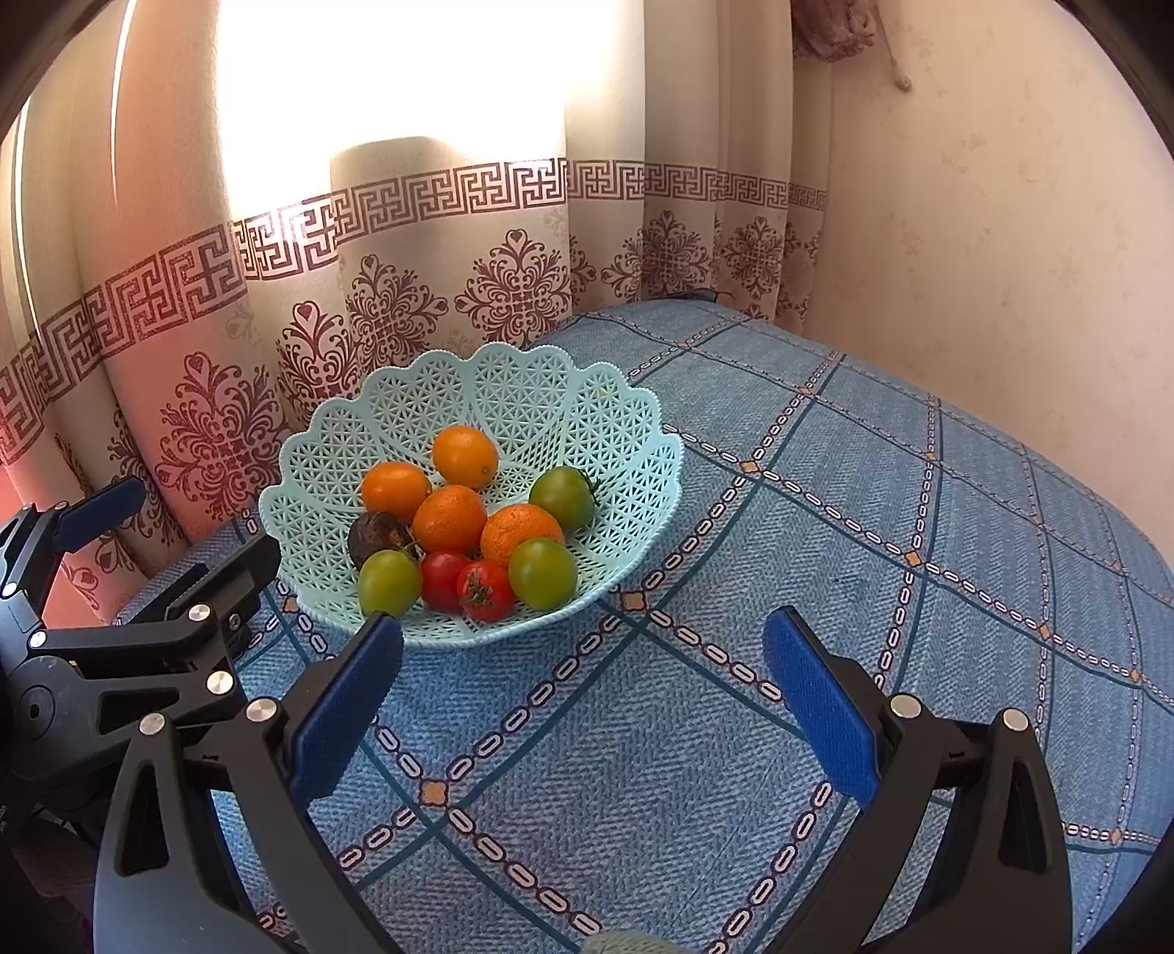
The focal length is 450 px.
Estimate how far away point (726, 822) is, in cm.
13.4
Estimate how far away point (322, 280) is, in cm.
24.1
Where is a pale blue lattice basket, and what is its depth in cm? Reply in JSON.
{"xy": [548, 412], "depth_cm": 29.2}
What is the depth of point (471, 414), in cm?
29.7
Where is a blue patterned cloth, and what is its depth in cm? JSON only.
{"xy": [617, 766], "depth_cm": 15.4}
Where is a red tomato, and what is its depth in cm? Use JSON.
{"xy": [486, 597], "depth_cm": 17.7}
